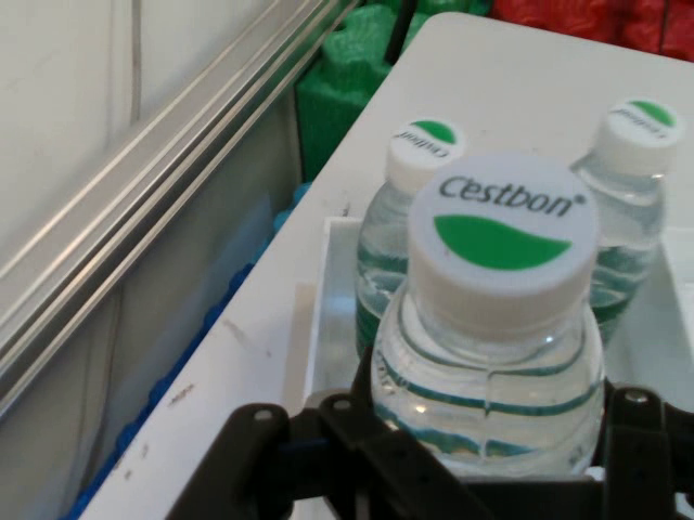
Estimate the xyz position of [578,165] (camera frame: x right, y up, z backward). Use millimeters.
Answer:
(105, 43, -301)

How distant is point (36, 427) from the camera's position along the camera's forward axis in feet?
2.107

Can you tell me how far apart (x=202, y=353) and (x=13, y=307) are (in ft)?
0.513

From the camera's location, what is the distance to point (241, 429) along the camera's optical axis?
0.415 feet

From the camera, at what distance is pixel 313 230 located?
0.503 metres

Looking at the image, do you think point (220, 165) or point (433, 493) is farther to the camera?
point (220, 165)

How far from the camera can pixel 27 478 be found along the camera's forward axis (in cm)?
65.8

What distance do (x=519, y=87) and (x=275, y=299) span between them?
31.7 centimetres

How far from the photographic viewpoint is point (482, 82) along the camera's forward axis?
0.616 m

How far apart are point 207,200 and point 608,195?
559 mm

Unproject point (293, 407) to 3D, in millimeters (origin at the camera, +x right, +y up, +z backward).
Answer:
(-34, -92, -407)

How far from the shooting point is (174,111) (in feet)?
2.046

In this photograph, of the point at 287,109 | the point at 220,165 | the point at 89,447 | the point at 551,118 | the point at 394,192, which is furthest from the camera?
the point at 287,109

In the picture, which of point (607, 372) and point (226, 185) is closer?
point (607, 372)

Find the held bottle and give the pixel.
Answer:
[493,337]

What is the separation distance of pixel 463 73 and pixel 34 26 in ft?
1.212

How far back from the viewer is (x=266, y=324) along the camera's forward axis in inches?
17.64

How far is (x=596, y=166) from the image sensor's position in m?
0.286
